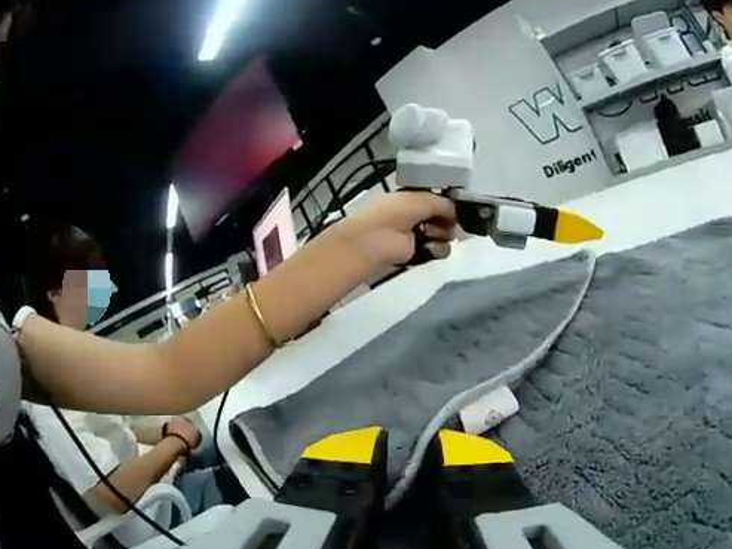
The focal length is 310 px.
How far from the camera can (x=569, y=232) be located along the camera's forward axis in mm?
222

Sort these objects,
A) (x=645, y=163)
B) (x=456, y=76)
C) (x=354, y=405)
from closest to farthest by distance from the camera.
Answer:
(x=354, y=405)
(x=645, y=163)
(x=456, y=76)

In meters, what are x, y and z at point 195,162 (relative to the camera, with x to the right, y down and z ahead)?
(-0.595, -0.387, 0.914)

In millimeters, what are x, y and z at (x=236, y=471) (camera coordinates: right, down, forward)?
(-110, 156, 201)

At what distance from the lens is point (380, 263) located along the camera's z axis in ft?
0.867

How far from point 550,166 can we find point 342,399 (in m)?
2.899

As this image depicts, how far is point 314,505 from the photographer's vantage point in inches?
2.39

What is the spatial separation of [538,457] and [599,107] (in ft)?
9.660

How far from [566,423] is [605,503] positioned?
0.049 metres

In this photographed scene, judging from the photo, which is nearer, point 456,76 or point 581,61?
point 581,61

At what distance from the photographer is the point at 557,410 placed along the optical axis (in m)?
0.112

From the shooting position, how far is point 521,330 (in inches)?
7.82

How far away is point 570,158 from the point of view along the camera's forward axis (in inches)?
85.87

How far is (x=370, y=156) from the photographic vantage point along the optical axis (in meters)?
4.295

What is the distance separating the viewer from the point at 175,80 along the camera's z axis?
1811 mm

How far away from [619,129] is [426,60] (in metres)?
1.955

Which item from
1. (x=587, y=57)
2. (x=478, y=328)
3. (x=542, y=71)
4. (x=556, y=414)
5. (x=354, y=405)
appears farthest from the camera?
(x=542, y=71)

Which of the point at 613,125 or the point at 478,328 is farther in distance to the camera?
the point at 613,125

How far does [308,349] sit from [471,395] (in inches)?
18.25

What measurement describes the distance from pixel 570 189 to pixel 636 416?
2907 millimetres

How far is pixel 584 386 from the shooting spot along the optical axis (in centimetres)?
11.6

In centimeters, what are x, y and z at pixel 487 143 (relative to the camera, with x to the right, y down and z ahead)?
(112.8, -127.1, 263.1)

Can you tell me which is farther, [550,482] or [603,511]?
[550,482]
